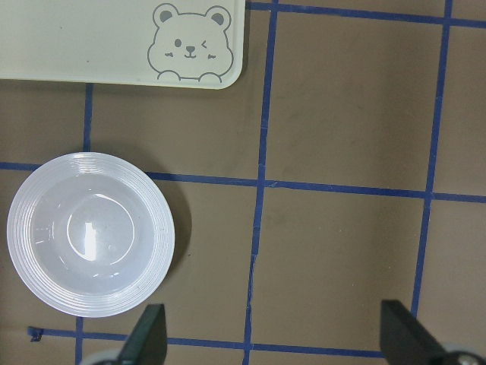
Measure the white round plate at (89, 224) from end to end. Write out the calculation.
Real size ≈ 22.2 cm
Edges: (7, 234), (174, 234)
Apparent size = 174 - 7 = 167 px
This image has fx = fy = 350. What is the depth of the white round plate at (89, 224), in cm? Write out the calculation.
Distance = focal length * real size / apparent size = 350 * 22.2 / 167 = 46.5 cm
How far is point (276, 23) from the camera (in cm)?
47.7
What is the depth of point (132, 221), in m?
0.493
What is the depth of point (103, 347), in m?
0.514
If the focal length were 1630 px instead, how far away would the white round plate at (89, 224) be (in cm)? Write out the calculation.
Distance = focal length * real size / apparent size = 1630 * 22.2 / 167 = 216.7 cm
